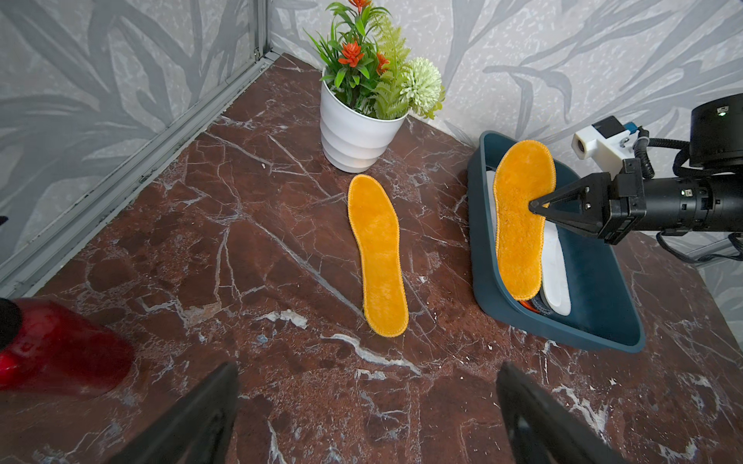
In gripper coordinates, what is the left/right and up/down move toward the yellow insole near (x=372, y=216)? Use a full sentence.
It's 0.004 m to the right and 0.072 m down in the gripper's frame.
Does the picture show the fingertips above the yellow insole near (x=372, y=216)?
No.
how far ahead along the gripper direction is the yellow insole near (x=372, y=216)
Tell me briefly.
0.297 m in the pointing direction.
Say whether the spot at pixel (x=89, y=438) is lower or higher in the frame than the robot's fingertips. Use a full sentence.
The spot at pixel (x=89, y=438) is lower in the frame.
